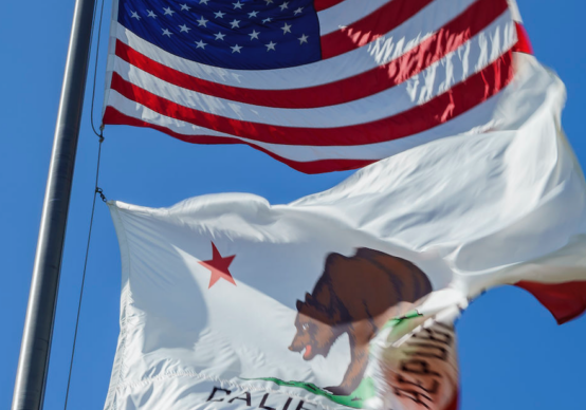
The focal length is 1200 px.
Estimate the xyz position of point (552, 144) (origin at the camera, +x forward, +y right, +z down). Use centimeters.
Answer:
(1036, 224, -52)

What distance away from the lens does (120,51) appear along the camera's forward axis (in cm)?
1101

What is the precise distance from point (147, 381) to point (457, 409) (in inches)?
93.7

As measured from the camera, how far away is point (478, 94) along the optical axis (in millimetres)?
11386

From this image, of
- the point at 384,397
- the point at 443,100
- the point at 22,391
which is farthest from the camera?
the point at 443,100

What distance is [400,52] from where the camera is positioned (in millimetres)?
11993

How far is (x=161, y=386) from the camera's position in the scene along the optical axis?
9233mm

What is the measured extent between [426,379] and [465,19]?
408 cm

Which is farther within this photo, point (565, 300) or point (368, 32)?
point (368, 32)

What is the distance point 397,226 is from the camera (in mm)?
10657

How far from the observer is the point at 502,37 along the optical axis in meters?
11.6

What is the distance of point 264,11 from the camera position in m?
11.9

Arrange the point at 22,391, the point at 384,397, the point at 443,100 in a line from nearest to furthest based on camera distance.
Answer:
the point at 22,391, the point at 384,397, the point at 443,100

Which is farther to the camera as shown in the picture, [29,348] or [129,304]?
[129,304]

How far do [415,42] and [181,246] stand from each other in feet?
11.2

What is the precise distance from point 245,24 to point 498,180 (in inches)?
119

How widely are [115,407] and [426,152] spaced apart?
3.87m

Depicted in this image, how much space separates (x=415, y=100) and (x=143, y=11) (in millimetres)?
2757

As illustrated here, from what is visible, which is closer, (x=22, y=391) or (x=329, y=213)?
(x=22, y=391)

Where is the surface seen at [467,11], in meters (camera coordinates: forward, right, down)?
(11.87, 1.73, -1.92)

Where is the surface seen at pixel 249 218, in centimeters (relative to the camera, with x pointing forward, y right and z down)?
(1066, -39, 12)

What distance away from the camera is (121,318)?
970 centimetres

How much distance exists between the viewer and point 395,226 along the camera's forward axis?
35.0 ft
